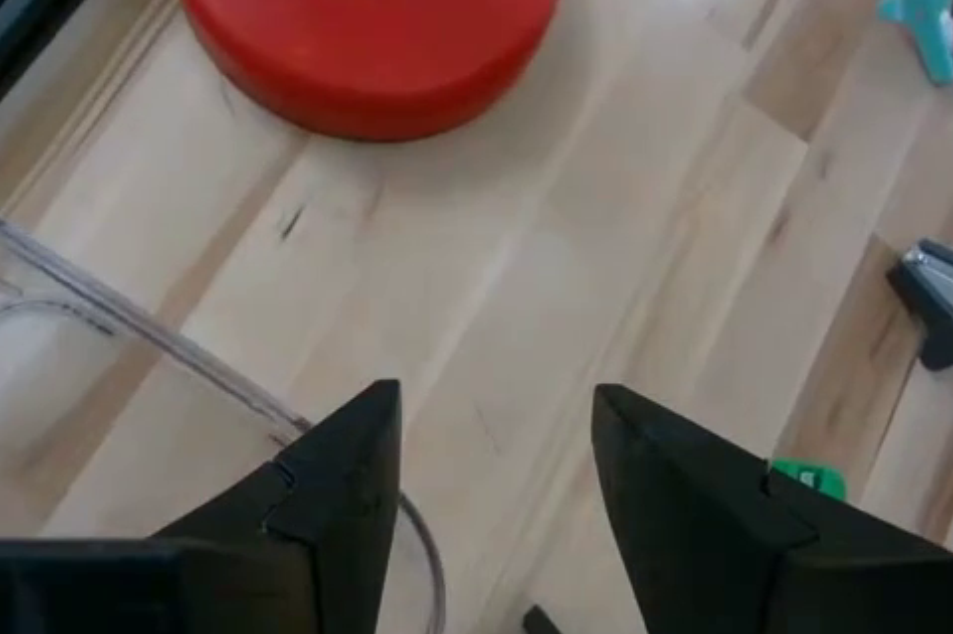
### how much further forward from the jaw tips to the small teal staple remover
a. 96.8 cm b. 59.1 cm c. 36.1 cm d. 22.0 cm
d

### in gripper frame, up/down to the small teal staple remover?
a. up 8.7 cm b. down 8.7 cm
a

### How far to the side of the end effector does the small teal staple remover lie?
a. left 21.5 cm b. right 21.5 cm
b

